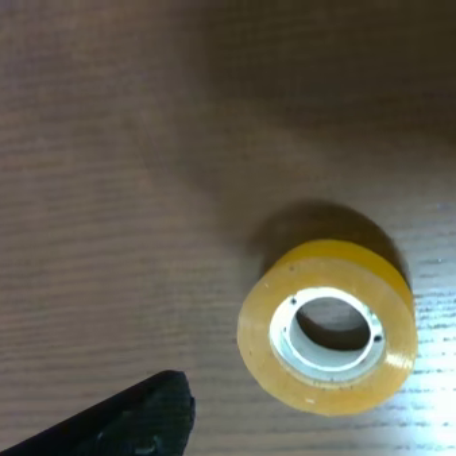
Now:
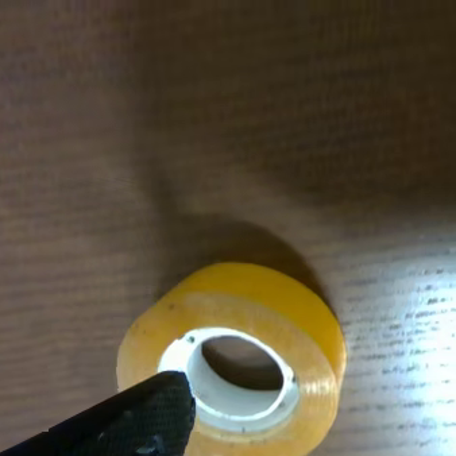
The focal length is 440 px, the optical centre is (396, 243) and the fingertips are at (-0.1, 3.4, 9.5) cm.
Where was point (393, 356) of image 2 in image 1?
[453, 326]
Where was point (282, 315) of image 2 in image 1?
[381, 279]
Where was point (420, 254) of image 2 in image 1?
out of view
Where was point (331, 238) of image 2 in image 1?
[412, 223]
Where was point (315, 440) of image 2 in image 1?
[393, 388]
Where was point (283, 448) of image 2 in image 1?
[366, 394]
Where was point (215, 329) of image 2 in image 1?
[323, 290]
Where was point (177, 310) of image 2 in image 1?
[296, 271]
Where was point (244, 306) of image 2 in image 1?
[352, 270]
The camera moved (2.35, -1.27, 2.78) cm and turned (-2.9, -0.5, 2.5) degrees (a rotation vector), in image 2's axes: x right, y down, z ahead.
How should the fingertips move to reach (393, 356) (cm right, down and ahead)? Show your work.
Same point in image 1: (453, 326)
Lens distortion: small
Corrected for the turn = (453, 326) rotated by (2.9, 0.5, -2.5) degrees = (459, 301)
Shift in x = 459 - 393 = 66 px
Pixels from centre = 459 - 396 = 63 px
Depth = (focal length * move right - pixels from centre * move ahead) / shift = (440 * 2.35 - 63 * 2.78) / 66 = (1034 - 175.14) / 66 = 858.86 / 66 = 13.0 cm
Right of the camera = (x - centre x) * depth / focal length = (393 - 396) * 13.0 / 440 = -0.1 cm
Down from the camera = (y - centre y) * depth / focal length = (356 - 243) * 13.0 / 440 = 3.3 cm
From the fingertips = (right, down, depth) - fingertips = (-0.1, 3.3, 13.0) - (-0.1, 3.4, 9.5) = (0.0, -0.1, 3.5) cm
Would the fingertips close on that exact spot? no
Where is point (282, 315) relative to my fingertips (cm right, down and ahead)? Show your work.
Same point in image 1: (381, 279)
Lens distortion: small
Corrected for the turn = (381, 279) rotated by (2.9, 0.5, -2.5) degrees = (386, 257)
Shift in x = 386 - 282 = 104 px
Pixels from centre = 386 - 396 = -10 px
Depth = (focal length * move right - pixels from centre * move ahead) / shift = (440 * 2.35 - (-10) * 2.78) / 104 = (1034 - (-27.8)) / 104 = 1061.8 / 104 = 10.2 cm
Right of the camera = (x - centre x) * depth / focal length = (282 - 396) * 10.2 / 440 = -2.6 cm
Down from the camera = (y - centre y) * depth / focal length = (315 - 243) * 10.2 / 440 = 1.7 cm
From the fingertips = (right, down, depth) - fingertips = (-2.6, 1.7, 10.2) - (-0.1, 3.4, 9.5) = (-2.5, -1.7, 0.7) cm
Would the fingertips close on that exact spot? maybe
